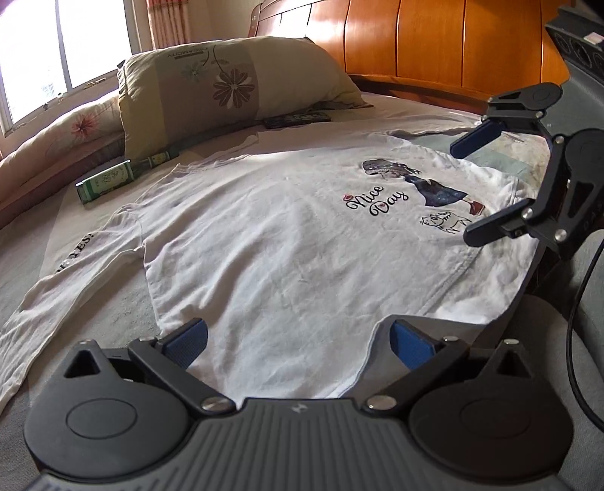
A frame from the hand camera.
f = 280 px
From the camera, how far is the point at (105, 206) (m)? 0.425 m
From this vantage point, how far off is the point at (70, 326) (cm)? 21.0 cm
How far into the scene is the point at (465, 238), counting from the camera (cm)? 15.3 cm
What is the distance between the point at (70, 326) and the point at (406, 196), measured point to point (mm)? 407 mm
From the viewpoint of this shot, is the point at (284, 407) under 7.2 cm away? yes
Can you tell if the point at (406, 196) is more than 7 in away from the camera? yes
